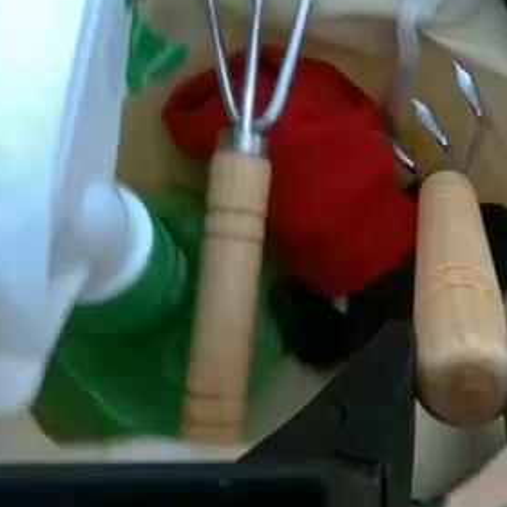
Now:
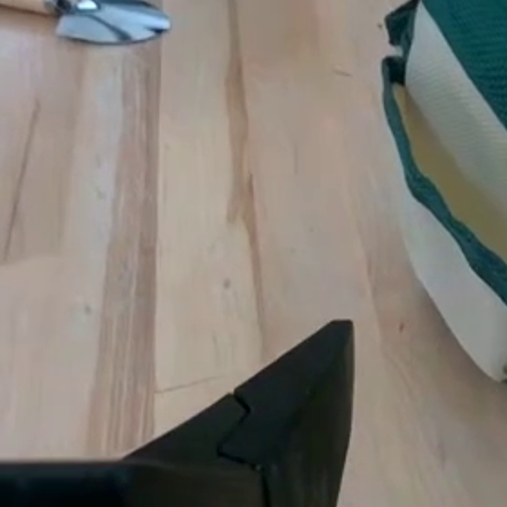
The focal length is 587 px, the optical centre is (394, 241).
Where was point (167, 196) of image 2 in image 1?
out of view
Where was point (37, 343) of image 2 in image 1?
out of view
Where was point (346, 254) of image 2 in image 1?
out of view
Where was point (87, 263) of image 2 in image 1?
out of view
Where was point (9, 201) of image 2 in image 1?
out of view
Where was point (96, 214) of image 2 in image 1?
out of view
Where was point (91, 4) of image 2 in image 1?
out of view
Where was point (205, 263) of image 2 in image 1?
out of view
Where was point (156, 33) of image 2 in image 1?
out of view
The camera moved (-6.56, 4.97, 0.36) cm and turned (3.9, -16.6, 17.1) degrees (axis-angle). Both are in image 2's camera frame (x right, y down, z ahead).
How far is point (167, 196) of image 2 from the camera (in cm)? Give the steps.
In image 1: out of view, so can't triangulate
Depth by eye ≈ 29.2 cm
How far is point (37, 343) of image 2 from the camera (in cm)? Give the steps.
In image 1: out of view, so can't triangulate
Depth by eye ≈ 25.5 cm
